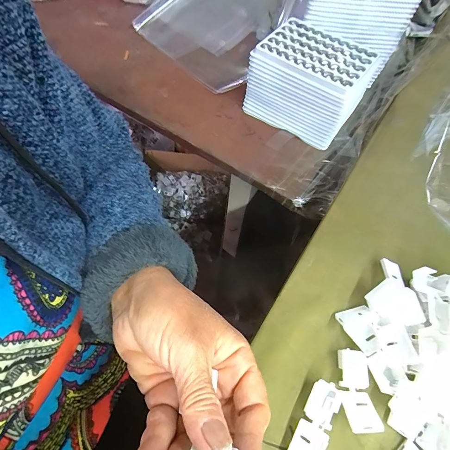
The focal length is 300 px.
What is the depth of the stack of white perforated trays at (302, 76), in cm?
37.7
